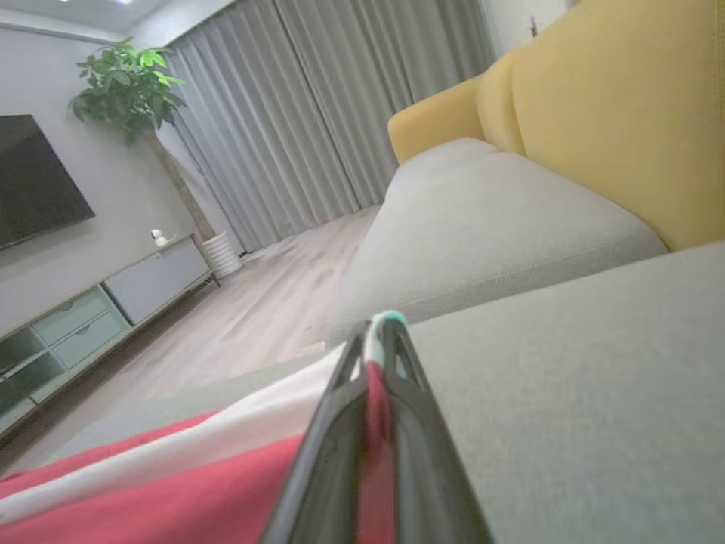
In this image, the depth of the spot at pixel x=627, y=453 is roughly 19.3 cm.
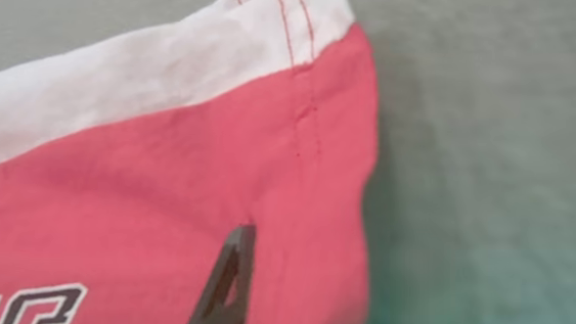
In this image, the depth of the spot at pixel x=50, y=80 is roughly 13.2 cm.
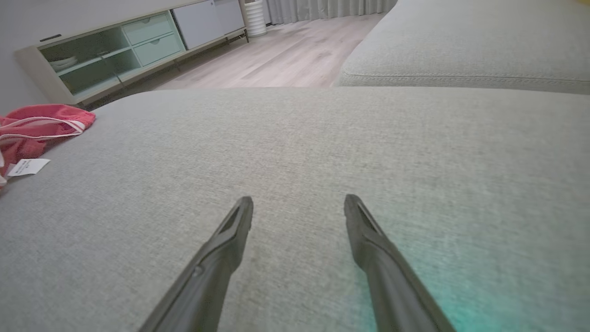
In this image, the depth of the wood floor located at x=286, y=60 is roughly 179.5 cm.
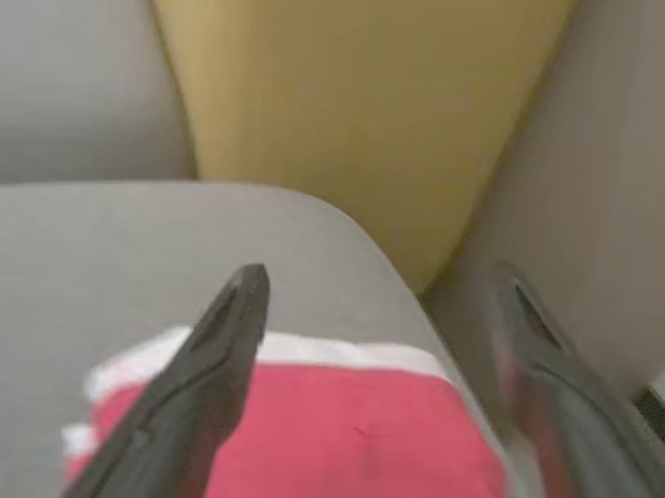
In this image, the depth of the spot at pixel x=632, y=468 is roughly 6.3 cm.
